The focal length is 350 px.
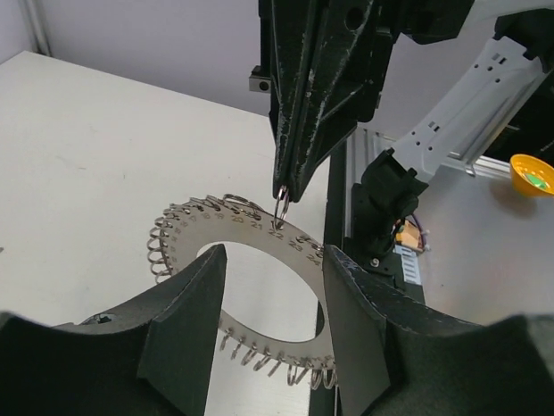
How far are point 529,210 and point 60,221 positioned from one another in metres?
0.909

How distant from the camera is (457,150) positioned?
2.668 ft

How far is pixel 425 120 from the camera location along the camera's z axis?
48.3 cm

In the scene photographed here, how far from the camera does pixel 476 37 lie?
66.5cm

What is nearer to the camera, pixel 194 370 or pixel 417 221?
pixel 194 370

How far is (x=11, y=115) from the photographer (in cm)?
61.3

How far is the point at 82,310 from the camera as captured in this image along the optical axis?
0.421m

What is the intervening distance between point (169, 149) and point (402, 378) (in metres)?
0.640

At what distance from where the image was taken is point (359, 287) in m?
0.097

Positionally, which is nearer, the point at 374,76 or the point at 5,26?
the point at 374,76

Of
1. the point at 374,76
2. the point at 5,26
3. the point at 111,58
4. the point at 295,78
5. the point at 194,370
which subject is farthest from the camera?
the point at 111,58

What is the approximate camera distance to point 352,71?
18.5 cm

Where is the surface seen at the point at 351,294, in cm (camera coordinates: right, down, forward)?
(2.0, 2.3, 9.4)

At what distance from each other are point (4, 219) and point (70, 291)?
15.5cm

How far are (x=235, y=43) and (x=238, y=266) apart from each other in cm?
49.2

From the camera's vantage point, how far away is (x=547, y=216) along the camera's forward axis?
2.511 ft

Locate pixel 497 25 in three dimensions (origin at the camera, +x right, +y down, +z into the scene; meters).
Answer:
(0.273, -0.226, 0.431)

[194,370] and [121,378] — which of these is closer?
[121,378]

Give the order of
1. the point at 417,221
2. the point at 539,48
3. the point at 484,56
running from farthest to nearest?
the point at 417,221 > the point at 484,56 > the point at 539,48

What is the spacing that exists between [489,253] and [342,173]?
0.312 meters

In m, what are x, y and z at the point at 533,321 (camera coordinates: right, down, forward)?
(0.025, 0.011, 0.034)

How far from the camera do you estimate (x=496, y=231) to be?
27.22 inches

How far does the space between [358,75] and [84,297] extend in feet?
1.366
